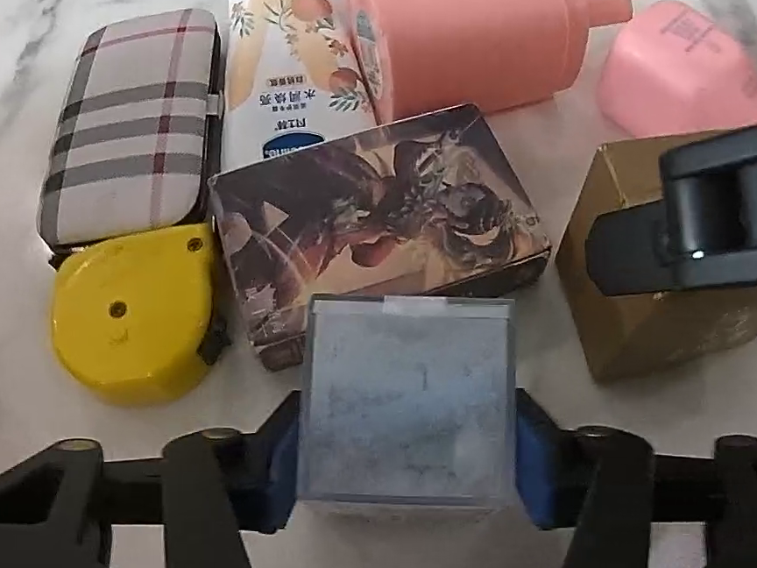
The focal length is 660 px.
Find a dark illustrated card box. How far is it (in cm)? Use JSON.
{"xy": [379, 216], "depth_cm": 18.0}
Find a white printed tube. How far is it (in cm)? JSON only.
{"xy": [282, 50], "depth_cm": 22.0}
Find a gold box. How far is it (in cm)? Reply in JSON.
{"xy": [668, 330], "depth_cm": 15.0}
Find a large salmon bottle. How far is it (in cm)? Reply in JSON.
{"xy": [477, 33], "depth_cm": 19.1}
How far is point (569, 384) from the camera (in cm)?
18.1
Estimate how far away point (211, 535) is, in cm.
7.3
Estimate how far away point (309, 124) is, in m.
0.216
